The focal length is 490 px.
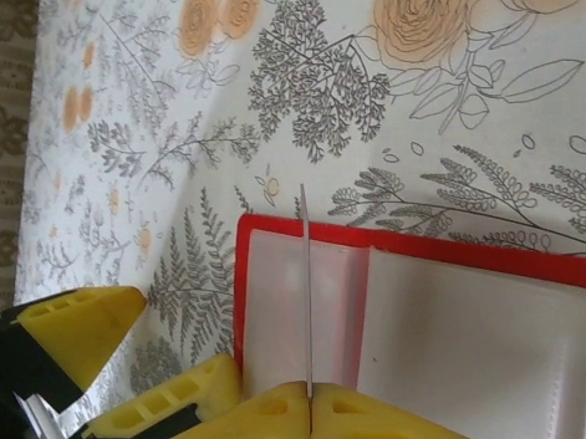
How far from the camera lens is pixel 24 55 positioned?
59.0cm

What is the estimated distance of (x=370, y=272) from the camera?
0.505 feet

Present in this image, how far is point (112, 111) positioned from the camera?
13.74 inches

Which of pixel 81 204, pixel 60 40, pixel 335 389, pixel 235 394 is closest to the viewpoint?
pixel 335 389

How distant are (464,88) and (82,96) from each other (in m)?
0.349

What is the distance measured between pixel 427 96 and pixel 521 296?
6.6 centimetres

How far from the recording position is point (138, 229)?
30.6 cm

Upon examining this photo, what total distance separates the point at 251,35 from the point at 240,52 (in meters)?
0.010

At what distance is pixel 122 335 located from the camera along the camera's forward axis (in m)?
0.283

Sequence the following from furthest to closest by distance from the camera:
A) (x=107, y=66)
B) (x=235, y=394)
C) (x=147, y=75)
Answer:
(x=107, y=66) > (x=147, y=75) > (x=235, y=394)

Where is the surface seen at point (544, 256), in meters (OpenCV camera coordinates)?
(0.062, 0.009, 0.118)

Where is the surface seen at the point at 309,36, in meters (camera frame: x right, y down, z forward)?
(0.006, -0.072, 0.192)

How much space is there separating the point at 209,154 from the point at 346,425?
190 mm

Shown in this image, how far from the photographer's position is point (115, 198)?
13.32 inches

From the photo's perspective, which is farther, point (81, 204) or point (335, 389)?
point (81, 204)

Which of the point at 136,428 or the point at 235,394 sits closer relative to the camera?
the point at 136,428

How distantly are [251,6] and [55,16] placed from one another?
343 millimetres

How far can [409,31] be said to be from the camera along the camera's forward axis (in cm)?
15.5

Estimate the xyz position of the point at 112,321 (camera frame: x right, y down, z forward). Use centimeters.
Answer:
(-10.2, 5.8, 27.7)

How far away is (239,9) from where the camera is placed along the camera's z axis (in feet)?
0.756

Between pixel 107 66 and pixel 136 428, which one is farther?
pixel 107 66

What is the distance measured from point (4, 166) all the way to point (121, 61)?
0.349m

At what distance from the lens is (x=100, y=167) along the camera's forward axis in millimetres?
362
